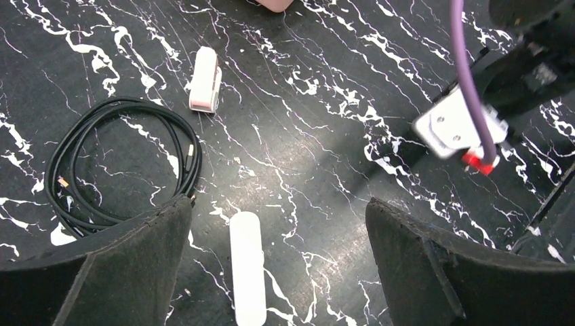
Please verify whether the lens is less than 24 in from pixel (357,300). yes
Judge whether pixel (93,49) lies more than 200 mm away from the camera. yes
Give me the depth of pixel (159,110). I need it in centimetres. 32.9 cm
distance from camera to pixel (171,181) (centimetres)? 32.0 cm
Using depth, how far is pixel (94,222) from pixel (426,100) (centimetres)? 42.8 cm
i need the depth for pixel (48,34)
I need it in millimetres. 345 mm
